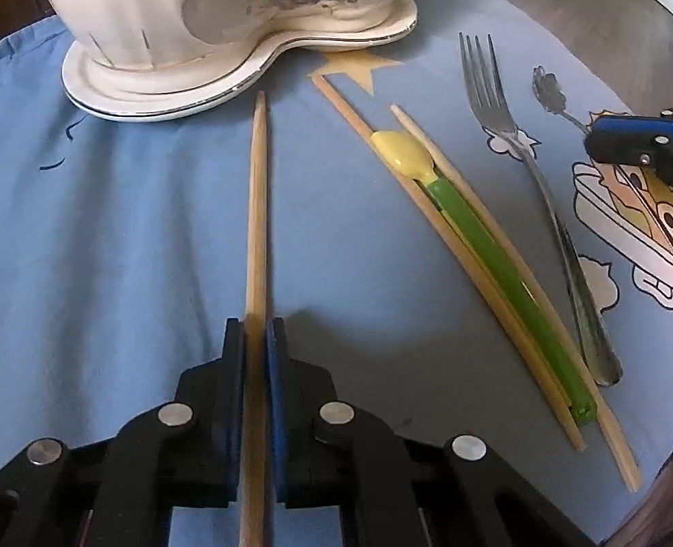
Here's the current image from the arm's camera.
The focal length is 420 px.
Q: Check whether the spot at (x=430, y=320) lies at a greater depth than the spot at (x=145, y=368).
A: yes
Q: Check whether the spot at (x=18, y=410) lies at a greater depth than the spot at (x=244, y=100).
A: no
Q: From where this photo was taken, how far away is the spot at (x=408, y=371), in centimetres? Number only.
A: 13.2
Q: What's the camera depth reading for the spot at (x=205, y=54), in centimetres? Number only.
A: 13.8
